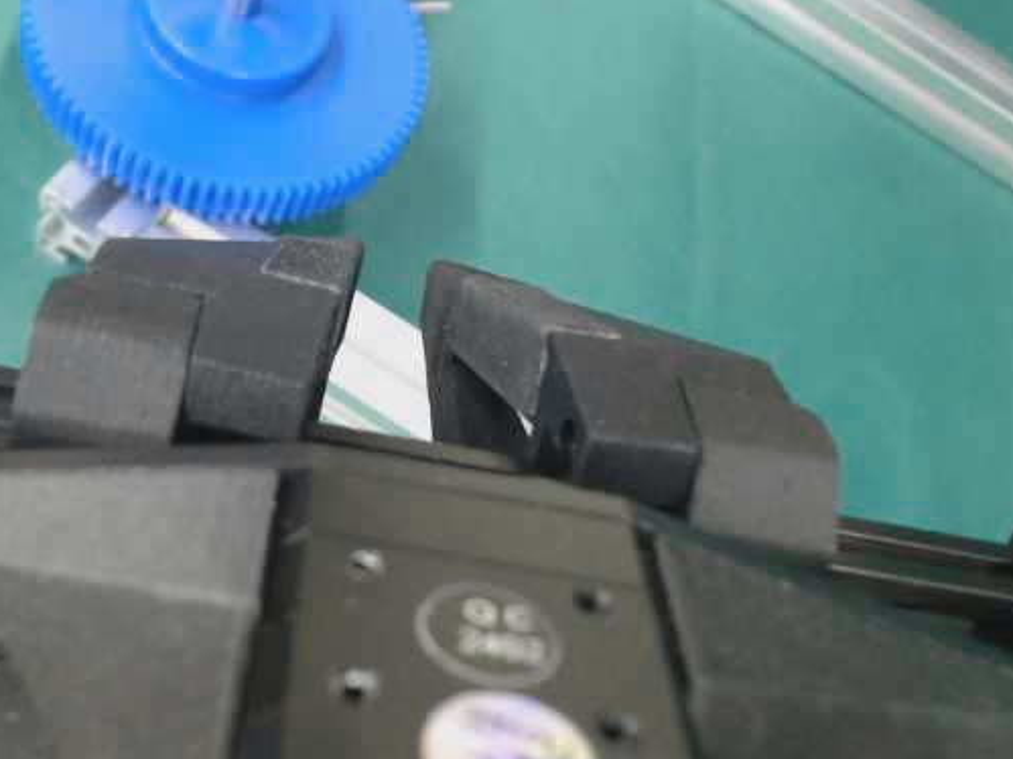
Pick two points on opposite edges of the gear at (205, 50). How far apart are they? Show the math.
True size ≈ 12.0 cm
Endpoints: (21, 50), (427, 50)
Size in pixels = 427 - 21 = 406 px
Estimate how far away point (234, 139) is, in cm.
35.2
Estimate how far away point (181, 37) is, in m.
0.35
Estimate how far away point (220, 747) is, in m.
0.08
